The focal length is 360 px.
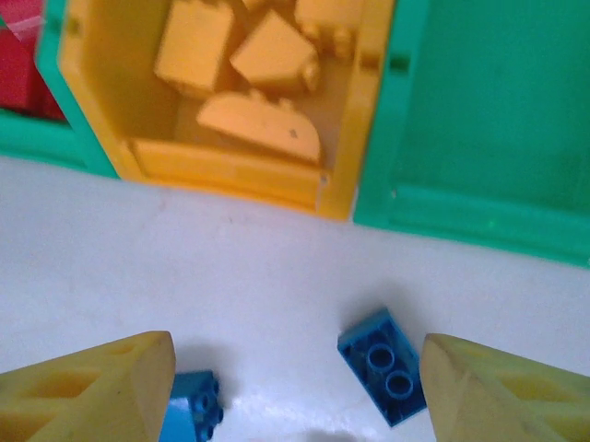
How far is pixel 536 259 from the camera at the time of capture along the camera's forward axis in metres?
0.19

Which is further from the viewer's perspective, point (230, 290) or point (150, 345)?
point (230, 290)

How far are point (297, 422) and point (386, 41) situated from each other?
200 mm

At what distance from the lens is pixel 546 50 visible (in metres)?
0.18

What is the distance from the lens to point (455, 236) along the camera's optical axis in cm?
16.1

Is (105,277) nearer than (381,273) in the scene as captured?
No

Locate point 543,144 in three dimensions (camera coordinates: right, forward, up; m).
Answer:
(0.127, 0.183, 0.039)

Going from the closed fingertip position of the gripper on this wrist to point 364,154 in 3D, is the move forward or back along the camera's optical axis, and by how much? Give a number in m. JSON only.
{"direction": "forward", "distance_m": 0.044}

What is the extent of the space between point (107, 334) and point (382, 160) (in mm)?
199

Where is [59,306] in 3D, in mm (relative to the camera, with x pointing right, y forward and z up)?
(-151, 231, -55)

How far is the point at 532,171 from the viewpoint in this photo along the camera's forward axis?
184mm

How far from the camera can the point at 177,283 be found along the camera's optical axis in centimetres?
21.8

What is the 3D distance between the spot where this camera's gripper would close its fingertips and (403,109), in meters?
0.08

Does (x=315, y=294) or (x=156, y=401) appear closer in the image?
(x=156, y=401)

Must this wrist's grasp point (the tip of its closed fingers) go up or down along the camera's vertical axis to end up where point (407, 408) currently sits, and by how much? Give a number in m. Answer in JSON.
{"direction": "down", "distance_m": 0.059}

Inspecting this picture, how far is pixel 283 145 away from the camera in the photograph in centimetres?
17.0

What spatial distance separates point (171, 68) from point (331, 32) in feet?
0.26

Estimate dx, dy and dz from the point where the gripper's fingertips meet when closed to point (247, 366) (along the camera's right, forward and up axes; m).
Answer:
(-0.028, 0.119, -0.052)

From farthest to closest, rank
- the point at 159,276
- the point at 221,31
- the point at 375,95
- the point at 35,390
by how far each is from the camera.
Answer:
the point at 159,276, the point at 221,31, the point at 375,95, the point at 35,390

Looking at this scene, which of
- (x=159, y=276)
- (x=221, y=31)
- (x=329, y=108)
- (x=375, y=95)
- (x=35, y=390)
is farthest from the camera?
(x=159, y=276)

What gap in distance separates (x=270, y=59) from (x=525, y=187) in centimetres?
14.3

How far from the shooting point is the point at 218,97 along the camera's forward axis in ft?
0.57

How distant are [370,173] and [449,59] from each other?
9.5 centimetres

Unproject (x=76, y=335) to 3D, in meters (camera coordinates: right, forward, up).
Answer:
(-0.138, 0.230, -0.073)

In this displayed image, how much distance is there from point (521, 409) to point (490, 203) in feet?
0.34

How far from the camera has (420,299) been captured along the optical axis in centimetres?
19.7

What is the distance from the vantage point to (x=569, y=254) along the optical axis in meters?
0.15
